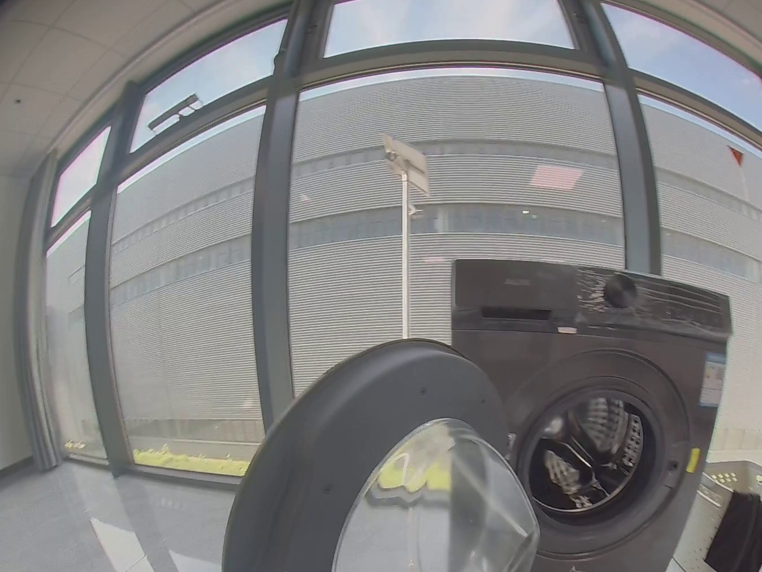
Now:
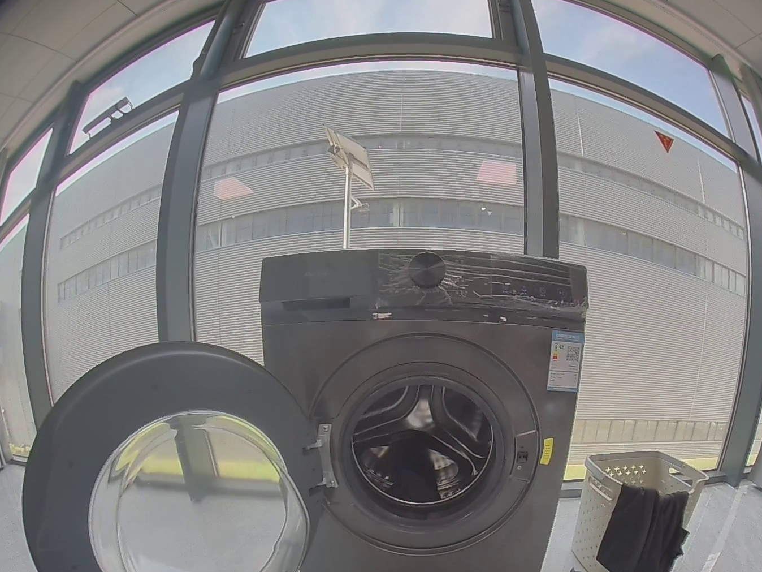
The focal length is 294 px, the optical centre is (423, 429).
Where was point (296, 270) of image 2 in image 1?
[495, 277]
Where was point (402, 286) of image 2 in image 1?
[599, 304]
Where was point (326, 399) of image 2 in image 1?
[516, 408]
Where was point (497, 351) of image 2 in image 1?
[667, 369]
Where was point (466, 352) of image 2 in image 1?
[643, 369]
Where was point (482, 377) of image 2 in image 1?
[653, 392]
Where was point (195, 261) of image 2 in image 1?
[289, 261]
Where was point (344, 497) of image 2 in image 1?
hidden
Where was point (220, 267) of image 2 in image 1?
[319, 268]
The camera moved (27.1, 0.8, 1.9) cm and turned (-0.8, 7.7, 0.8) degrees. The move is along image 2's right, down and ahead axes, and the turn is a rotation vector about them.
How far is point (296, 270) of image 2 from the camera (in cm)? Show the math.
In image 1: (495, 277)
Lens distortion: too large to triangulate
Depth by eye ≈ 44.4 cm
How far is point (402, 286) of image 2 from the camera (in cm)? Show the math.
In image 1: (599, 304)
Lens distortion: too large to triangulate
Depth by eye ≈ 45.2 cm
